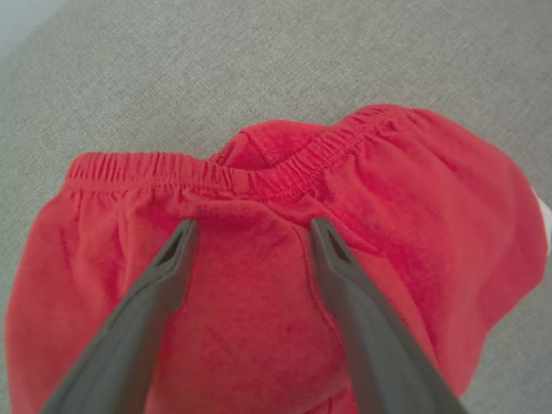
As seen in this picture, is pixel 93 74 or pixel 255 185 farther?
pixel 93 74

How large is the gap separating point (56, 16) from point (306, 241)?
27.1 centimetres

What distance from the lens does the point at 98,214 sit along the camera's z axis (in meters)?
0.12

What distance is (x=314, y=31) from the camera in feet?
0.62

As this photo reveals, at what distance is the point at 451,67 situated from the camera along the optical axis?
0.603 feet

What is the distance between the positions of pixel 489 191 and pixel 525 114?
0.308 ft

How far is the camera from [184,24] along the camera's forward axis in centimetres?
19.5

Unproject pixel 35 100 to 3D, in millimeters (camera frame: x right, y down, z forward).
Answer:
(-176, -79, 189)

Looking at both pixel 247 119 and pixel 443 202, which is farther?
pixel 247 119

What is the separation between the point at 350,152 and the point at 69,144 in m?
0.18

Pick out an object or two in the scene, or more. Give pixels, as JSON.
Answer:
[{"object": "red cloth", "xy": [250, 299]}]

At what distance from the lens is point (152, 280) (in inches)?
3.05

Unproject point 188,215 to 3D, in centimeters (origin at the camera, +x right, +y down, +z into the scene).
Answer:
(-3.9, 0.4, 12.2)

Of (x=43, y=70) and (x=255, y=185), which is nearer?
(x=255, y=185)

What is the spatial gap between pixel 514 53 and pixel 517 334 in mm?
175

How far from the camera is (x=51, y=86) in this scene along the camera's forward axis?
0.19 m

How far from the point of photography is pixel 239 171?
5.32 inches

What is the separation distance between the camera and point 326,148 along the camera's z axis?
136 mm
